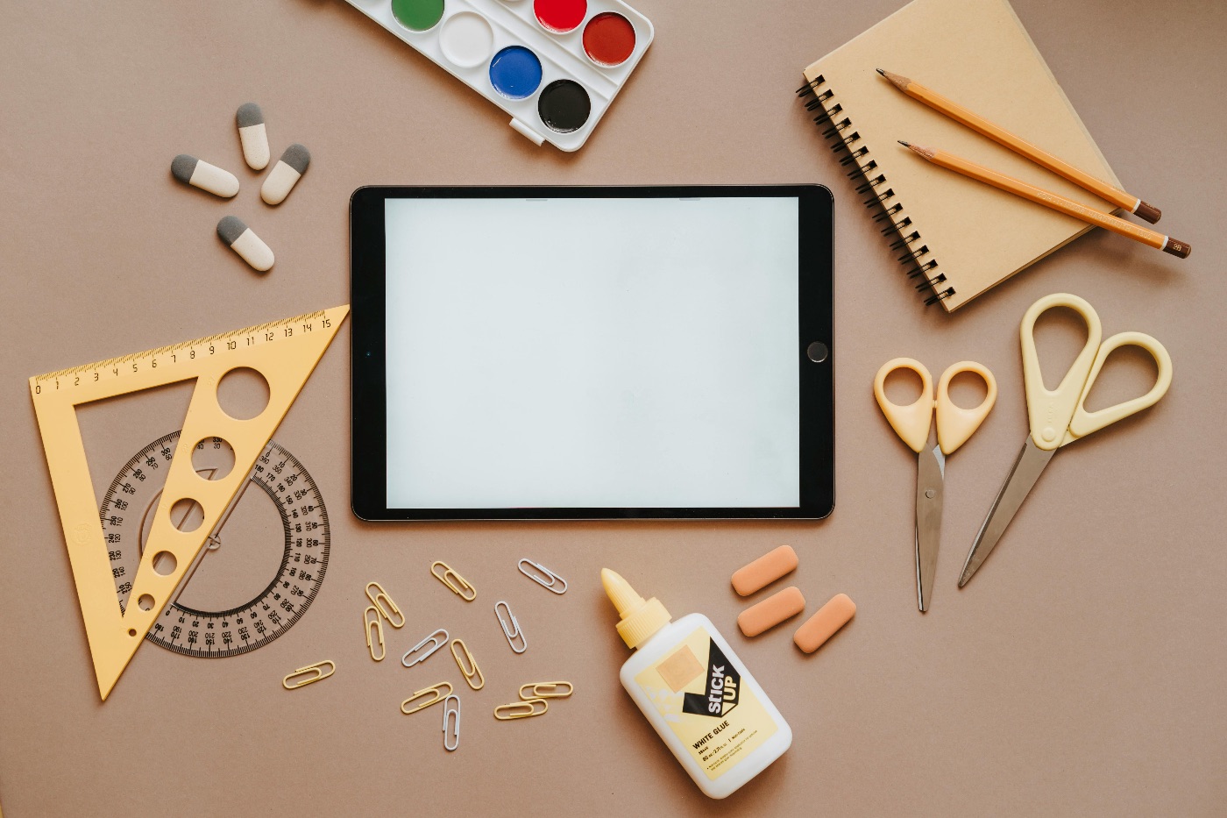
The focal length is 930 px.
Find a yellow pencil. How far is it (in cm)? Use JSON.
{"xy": [1052, 201], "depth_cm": 46.8}
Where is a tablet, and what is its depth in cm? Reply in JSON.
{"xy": [592, 352], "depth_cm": 48.5}
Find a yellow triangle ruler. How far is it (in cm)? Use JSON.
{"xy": [199, 424], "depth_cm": 48.6}
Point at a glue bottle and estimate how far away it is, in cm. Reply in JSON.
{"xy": [697, 694], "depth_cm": 46.3}
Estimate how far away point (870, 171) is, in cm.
47.8
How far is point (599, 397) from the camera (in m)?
0.486
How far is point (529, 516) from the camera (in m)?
0.487
